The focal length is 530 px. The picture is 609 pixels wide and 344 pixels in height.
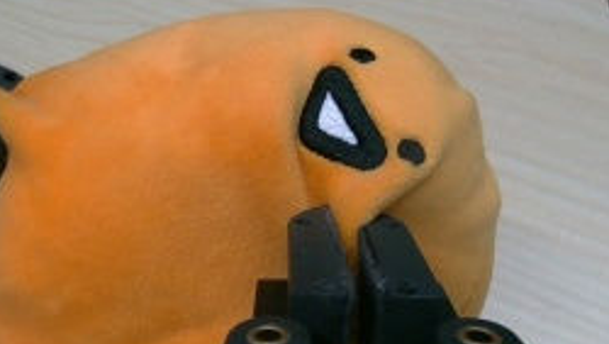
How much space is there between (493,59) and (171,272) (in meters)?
0.261

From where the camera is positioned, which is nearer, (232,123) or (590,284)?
(232,123)

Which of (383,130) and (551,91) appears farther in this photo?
(551,91)

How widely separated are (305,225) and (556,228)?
7.25 inches

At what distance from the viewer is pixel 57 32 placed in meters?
0.350

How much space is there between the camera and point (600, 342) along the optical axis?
0.200 meters

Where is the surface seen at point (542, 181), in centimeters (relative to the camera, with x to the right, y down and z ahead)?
(11.1, 0.5, 24.9)

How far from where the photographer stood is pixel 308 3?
0.348m

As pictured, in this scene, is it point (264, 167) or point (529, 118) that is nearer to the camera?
point (264, 167)

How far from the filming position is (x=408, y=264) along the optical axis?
0.077m

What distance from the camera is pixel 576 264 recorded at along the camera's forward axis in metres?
0.221

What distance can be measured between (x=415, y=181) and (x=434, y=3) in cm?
26.9

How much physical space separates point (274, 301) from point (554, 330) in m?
0.168

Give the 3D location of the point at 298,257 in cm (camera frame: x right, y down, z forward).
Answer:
(-0.1, 1.2, 7.6)

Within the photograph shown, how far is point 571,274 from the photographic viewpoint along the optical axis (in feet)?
0.716

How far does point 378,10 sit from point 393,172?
26.3 cm

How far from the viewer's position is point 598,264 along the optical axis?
0.722 feet

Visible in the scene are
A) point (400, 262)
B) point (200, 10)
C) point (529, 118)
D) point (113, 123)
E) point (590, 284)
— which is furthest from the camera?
point (200, 10)

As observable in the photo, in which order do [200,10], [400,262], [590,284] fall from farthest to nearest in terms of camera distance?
[200,10] → [590,284] → [400,262]

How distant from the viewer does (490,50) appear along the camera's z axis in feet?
1.016

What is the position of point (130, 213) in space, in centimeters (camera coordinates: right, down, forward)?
(-3.0, 0.7, 9.1)

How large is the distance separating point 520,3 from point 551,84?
0.072 m

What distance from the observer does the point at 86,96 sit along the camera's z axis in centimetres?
10.3
